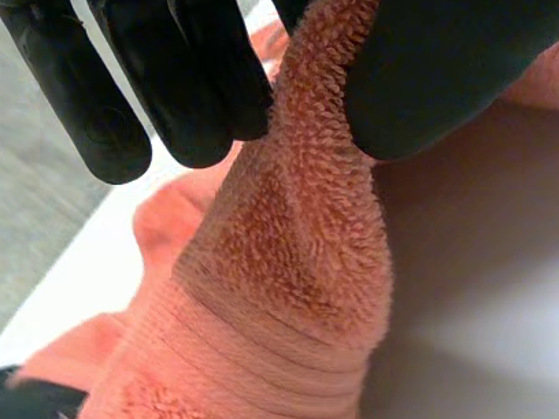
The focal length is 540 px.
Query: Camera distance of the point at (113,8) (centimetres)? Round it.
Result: That's 12cm.
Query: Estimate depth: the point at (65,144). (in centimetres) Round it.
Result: That's 70cm.
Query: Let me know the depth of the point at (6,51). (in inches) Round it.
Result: About 26in.
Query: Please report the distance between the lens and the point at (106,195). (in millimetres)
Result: Close to 732mm.
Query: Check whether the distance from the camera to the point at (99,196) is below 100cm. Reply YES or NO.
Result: YES.
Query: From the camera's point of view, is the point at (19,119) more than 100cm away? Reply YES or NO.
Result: NO.
